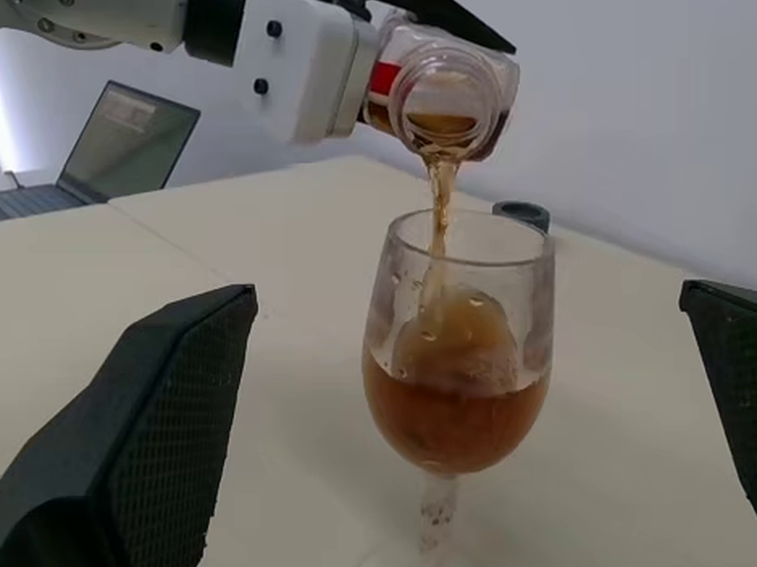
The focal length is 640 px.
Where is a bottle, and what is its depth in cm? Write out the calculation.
Position in the image: (441, 91)
Edges: (373, 68), (506, 123)
Size in the image = √((506 − 373)² + (123 − 68)²) = 144 px
True size ≈ 4.9 cm
Distance from the camera = focal length × true size / size in the image = 640 × 4.9 / 144 = 21.8 cm
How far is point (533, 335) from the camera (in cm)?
20.8
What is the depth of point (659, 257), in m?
0.697
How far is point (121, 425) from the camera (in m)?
0.062
